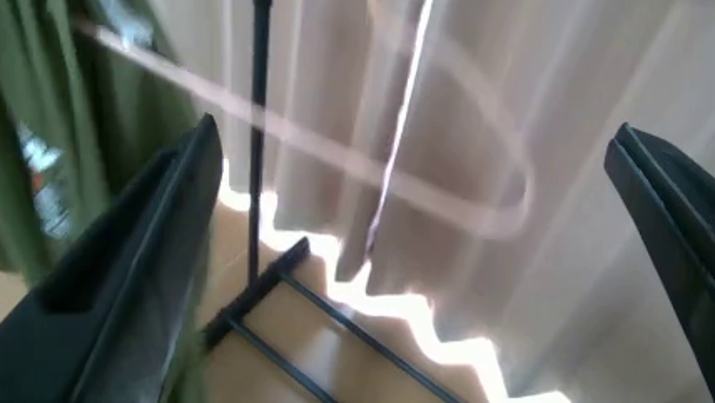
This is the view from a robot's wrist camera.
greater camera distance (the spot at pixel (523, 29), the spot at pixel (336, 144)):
the spot at pixel (336, 144)
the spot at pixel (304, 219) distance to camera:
1.303 meters
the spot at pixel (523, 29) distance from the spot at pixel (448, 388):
0.776 meters
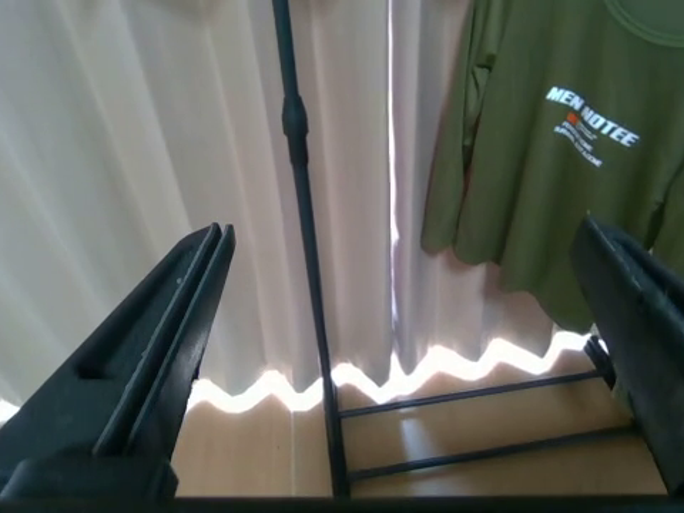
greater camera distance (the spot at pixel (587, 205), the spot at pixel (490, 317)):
the spot at pixel (490, 317)
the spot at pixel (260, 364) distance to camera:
1.243 meters
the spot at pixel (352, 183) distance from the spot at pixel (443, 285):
0.381 meters
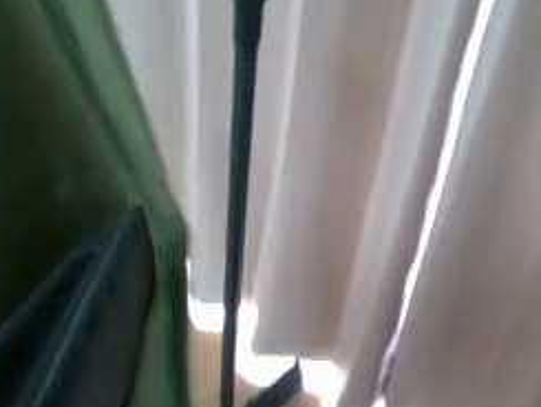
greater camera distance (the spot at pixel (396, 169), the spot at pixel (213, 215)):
the spot at pixel (213, 215)
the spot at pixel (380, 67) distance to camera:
0.794 meters
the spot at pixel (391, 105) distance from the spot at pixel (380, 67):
0.048 meters
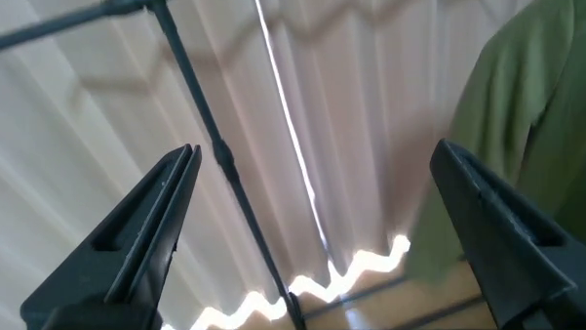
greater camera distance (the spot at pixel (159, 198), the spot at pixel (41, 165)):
the spot at pixel (41, 165)
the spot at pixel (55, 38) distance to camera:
0.591 meters
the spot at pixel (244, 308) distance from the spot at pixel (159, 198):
1.302 meters
